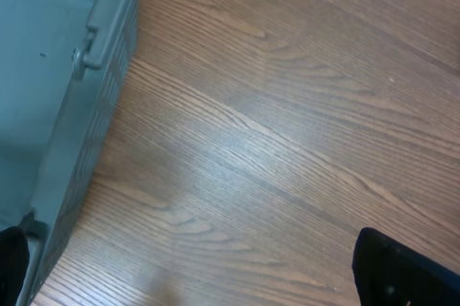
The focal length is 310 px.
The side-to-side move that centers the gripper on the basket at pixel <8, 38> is 24 cm to the left.
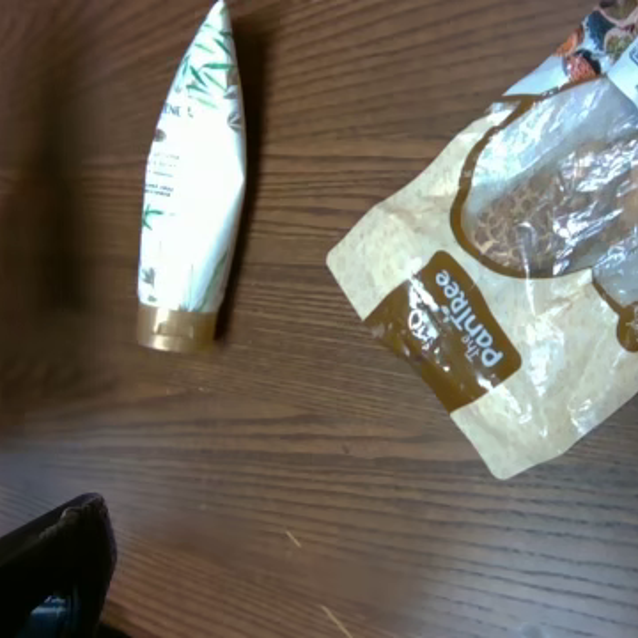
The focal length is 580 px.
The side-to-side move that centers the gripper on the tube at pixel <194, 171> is 12 cm to the left.
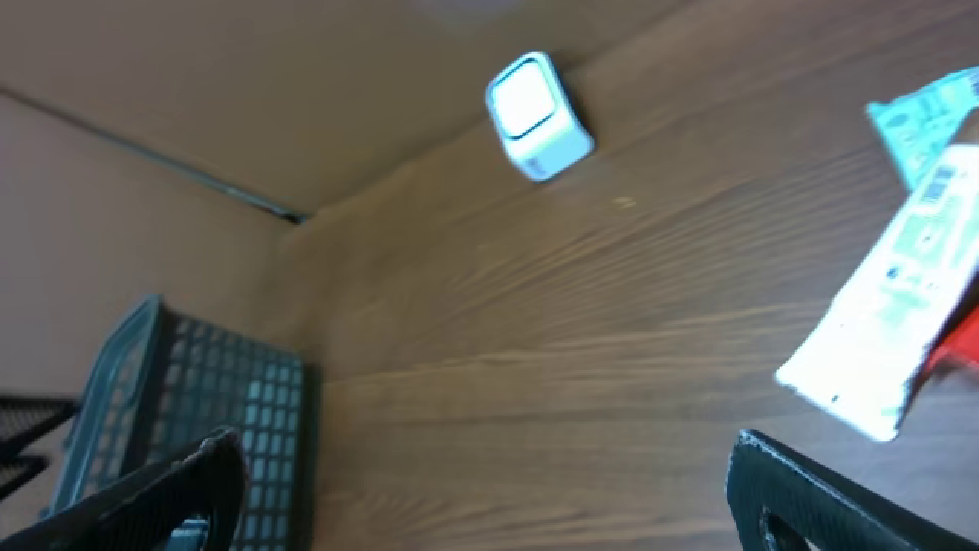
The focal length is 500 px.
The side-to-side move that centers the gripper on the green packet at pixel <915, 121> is 31 cm to the right.
